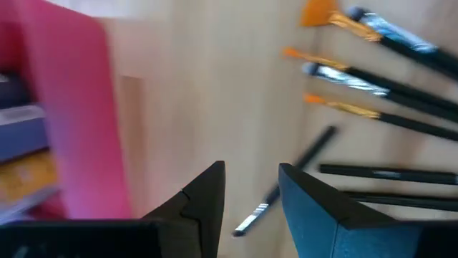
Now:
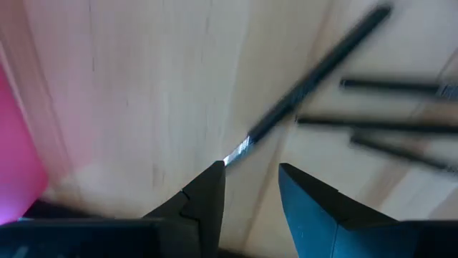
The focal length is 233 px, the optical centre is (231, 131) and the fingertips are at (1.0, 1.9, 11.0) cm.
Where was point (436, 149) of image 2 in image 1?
[393, 210]
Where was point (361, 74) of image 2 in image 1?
[330, 161]
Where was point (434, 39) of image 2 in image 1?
[366, 143]
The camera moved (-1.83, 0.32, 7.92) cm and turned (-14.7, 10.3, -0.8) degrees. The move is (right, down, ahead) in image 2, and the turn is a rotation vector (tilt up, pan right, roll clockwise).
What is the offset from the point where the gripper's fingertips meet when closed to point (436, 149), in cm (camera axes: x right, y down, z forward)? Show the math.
Match in image 1: (393, 210)
Lens distortion: small
Without the rotation = (393, 210) rotated by (14.7, -10.3, 0.8) degrees = (331, 145)
Shift in x = 331 - 436 = -105 px
Pixels from centre = 331 - 231 = 100 px
Depth = (focal length * move right - pixels from centre * move ahead) / shift = (233 * (-1.83) - 100 * 7.92) / (-105) = (-426.39 - 792) / (-105) = -1218.39 / (-105) = 11.6 cm
Right of the camera ≈ 10.4 cm
Down from the camera ≈ 0.9 cm
From the fingertips = (right, down, depth) - fingertips = (10.4, 0.9, 11.6) - (1.0, 1.9, 11.0) = (9.4, -1.0, 0.6) cm
Between the fingers? no
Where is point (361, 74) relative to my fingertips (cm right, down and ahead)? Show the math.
Match in image 1: (330, 161)
Lens distortion: small
Without the rotation = (330, 161) rotated by (14.7, -10.3, 0.8) degrees = (283, 102)
Shift in x = 283 - 361 = -78 px
Pixels from centre = 283 - 231 = 52 px
Depth = (focal length * move right - pixels from centre * move ahead) / shift = (233 * (-1.83) - 52 * 7.92) / (-78) = (-426.39 - 411.84) / (-78) = -838.23 / (-78) = 10.7 cm
Right of the camera = (x - centre x) * depth / focal length = (361 - 231) * 10.7 / 233 = 6.0 cm
Down from the camera = (y - centre y) * depth / focal length = (74 - 131) * 10.7 / 233 = -2.6 cm
From the fingertips = (right, down, depth) - fingertips = (6.0, -2.6, 10.7) - (1.0, 1.9, 11.0) = (5.0, -4.5, -0.3) cm
Between the fingers? no
